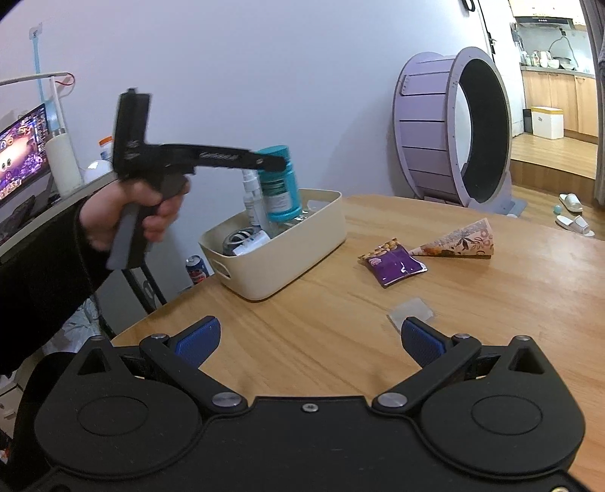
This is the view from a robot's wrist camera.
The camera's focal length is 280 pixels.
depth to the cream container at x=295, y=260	343 mm
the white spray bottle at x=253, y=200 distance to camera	396 mm
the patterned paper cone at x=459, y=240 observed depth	299 mm
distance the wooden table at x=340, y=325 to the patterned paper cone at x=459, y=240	170 mm
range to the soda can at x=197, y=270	823 mm
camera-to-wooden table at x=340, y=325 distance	271 mm
